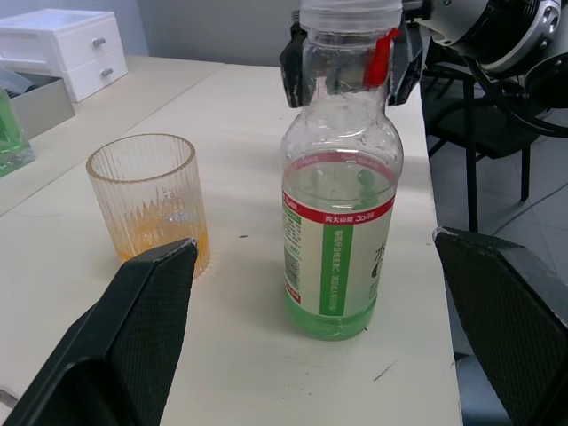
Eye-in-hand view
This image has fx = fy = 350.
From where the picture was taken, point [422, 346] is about 223 millimeters away.
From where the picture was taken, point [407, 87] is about 177 millimeters away.
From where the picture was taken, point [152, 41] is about 884 millimeters away.
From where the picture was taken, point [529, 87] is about 273 millimeters away.
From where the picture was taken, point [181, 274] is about 87 millimeters away.
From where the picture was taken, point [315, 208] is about 174 millimeters away.
